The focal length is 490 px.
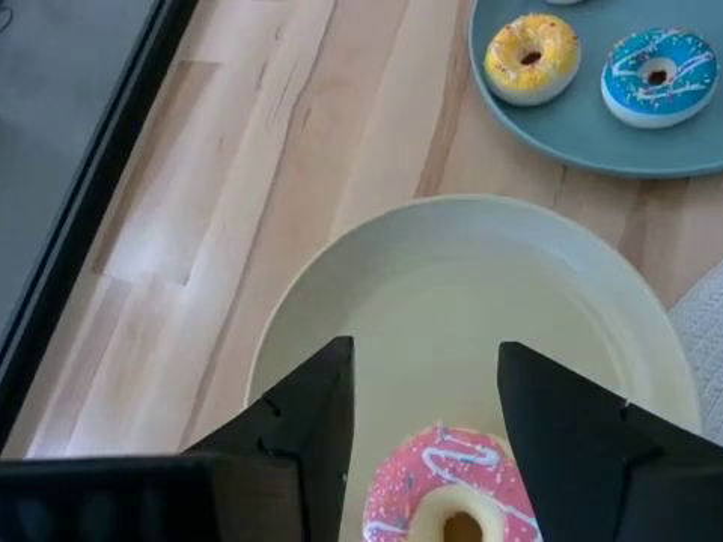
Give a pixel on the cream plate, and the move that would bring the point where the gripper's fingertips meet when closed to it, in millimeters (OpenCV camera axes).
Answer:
(399, 286), offset (4, -12, 142)

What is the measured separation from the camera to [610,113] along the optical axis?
0.755 ft

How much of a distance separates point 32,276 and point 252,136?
17.7cm

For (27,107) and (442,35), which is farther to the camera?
(27,107)

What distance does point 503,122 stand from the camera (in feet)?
0.788

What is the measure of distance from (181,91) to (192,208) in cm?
10.0

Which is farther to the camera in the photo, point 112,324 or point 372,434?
point 112,324

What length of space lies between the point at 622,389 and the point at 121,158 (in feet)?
1.159

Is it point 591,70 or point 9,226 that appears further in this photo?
point 9,226

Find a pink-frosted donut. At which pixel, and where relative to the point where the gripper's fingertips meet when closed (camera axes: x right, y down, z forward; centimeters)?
(448, 490), offset (1.8, 6.5, 7.9)

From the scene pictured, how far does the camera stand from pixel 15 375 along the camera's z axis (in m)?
0.329

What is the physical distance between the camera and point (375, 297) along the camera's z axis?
253 millimetres

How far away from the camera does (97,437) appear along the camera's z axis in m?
0.302

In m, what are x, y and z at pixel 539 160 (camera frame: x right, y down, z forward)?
(0.092, -0.057, 0.247)

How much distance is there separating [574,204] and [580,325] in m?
0.062

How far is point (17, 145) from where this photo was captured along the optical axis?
1970mm

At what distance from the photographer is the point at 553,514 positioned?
0.254 ft

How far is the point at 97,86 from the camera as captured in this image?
1.901m

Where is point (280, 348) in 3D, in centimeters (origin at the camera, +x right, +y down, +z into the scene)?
(-4.0, 3.9, 24.8)
